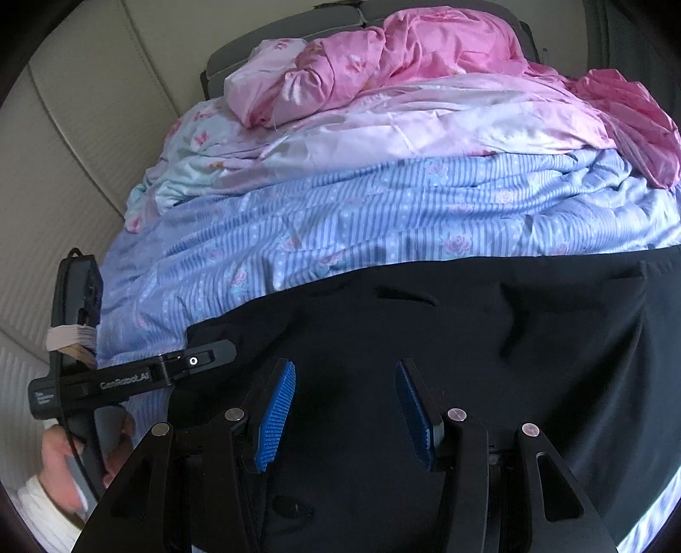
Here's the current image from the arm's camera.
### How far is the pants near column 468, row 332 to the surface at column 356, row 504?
Roughly 13.2 centimetres.

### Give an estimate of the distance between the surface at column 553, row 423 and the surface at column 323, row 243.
approx 22.9 centimetres

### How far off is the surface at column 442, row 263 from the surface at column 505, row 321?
They're about 6.2 centimetres apart.

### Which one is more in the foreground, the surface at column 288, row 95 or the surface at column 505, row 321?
Should be the surface at column 505, row 321.

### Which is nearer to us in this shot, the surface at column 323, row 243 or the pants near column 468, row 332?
It looks like the pants near column 468, row 332 is nearer.

